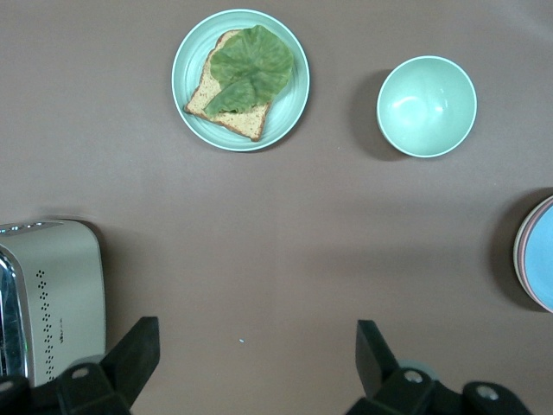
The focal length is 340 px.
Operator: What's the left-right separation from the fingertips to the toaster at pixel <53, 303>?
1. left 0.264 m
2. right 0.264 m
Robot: 1
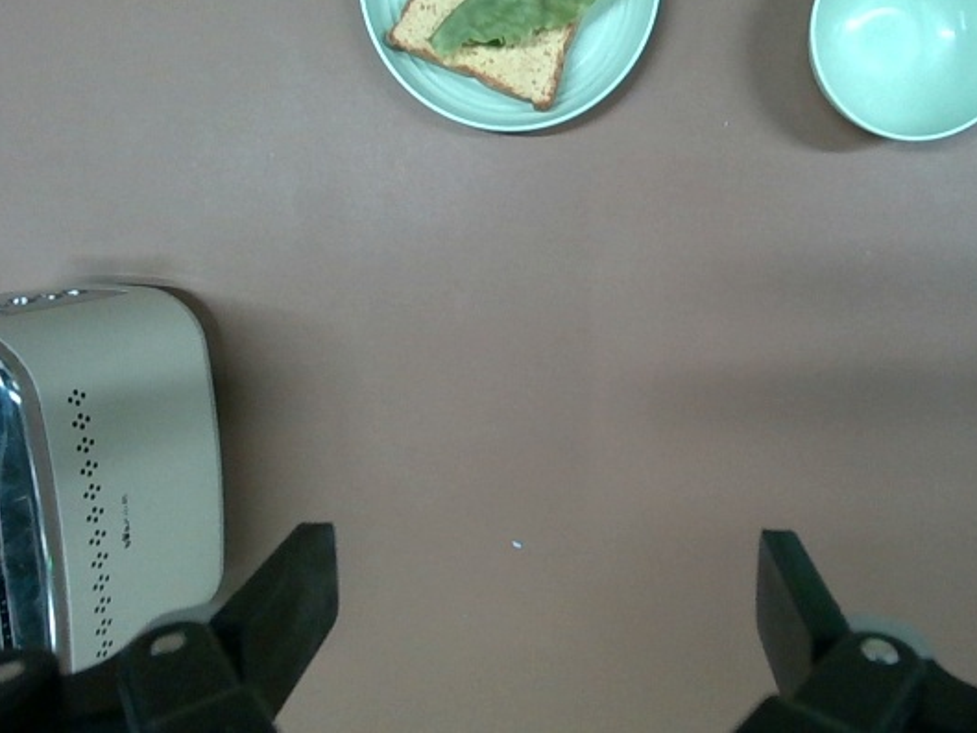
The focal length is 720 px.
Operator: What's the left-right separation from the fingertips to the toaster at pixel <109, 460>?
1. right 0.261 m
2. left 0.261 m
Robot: 2
